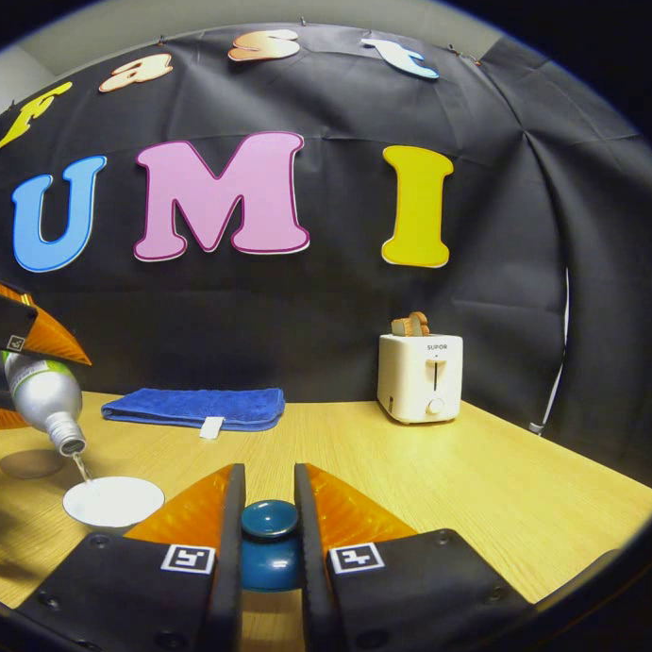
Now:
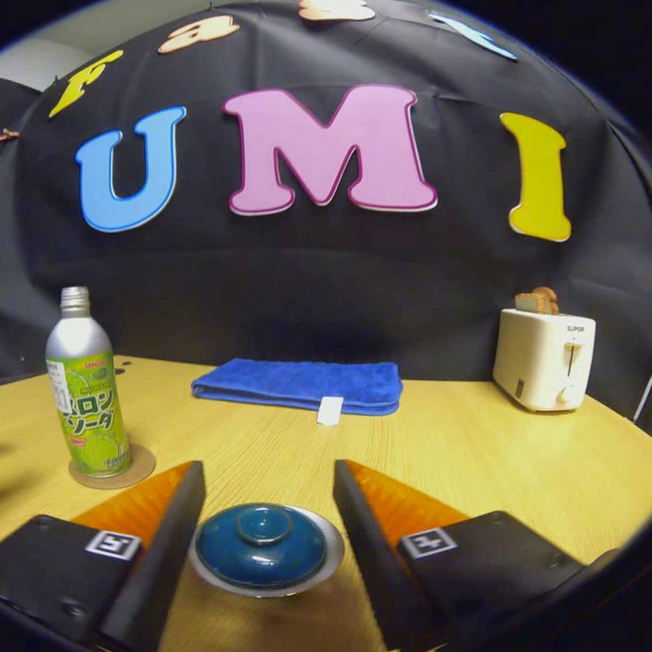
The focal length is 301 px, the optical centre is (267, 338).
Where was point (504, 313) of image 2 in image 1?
[381, 338]
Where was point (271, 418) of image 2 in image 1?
[162, 435]
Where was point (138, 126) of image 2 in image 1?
[66, 173]
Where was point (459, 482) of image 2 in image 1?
hidden
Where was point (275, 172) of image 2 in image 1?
[171, 222]
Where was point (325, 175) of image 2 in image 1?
[212, 224]
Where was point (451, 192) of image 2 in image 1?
[326, 231]
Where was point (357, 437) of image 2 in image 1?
[229, 448]
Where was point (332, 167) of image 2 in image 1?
[219, 216]
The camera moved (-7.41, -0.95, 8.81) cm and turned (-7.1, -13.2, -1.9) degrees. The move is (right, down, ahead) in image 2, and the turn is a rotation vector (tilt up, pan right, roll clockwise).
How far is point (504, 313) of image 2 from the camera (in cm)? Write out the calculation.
In image 1: (381, 338)
Lens distortion: too large to triangulate
Depth ≈ 44.0 cm
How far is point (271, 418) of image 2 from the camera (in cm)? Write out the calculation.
In image 1: (162, 435)
Lens distortion: too large to triangulate
Depth ≈ 41.5 cm
